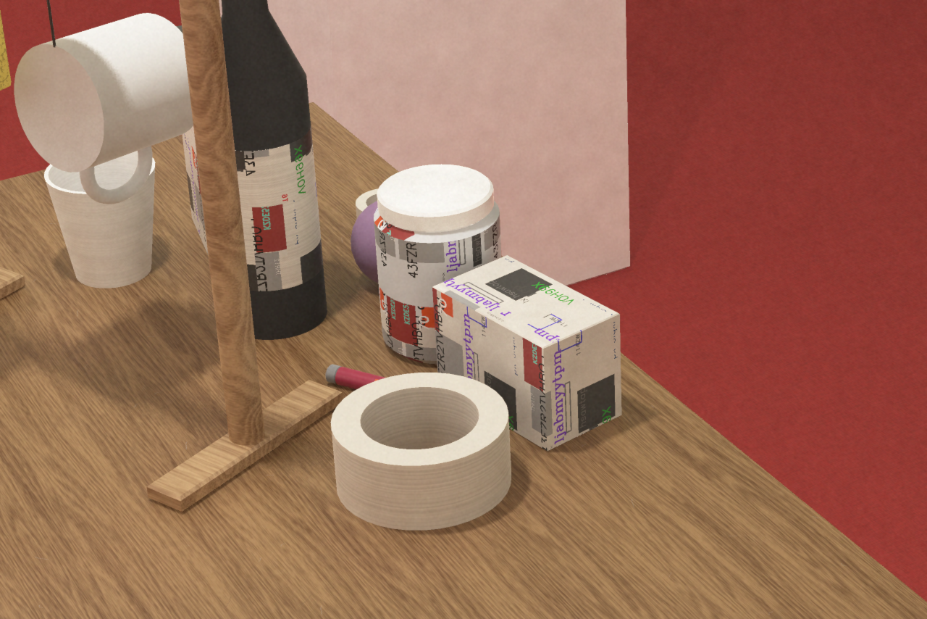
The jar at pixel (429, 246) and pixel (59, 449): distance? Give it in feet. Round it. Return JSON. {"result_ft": 1}
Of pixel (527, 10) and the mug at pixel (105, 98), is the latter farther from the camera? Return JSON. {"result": false}
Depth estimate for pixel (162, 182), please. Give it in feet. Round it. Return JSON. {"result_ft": 6}
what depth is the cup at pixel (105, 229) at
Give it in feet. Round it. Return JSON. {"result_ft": 6}
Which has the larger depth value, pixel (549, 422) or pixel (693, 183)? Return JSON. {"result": "pixel (693, 183)"}
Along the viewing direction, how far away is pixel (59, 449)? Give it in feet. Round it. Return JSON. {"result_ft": 5}
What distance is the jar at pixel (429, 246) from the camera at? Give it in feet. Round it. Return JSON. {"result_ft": 5}
